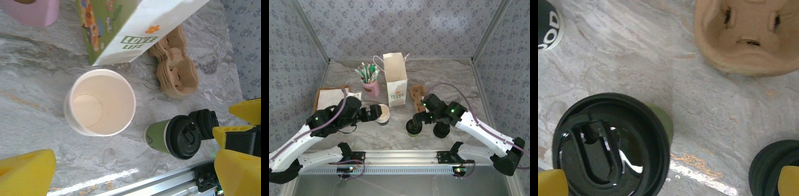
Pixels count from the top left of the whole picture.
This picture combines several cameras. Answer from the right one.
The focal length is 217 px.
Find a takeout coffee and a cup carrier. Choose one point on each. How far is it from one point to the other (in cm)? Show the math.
Takeout coffee: at (611, 152), depth ≈ 13.9 cm
Cup carrier: at (764, 16), depth ≈ 20.7 cm
Offset in the image plane ≈ 17.1 cm
Depth offset = 20.7 - 13.9 = 6.8 cm
Total distance = √(offset in the image plane² + depth offset²) = √(17.1² + 6.8²) = 18.4 cm
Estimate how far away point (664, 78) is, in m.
0.259
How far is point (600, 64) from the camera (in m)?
0.273
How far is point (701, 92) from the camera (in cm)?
25.2
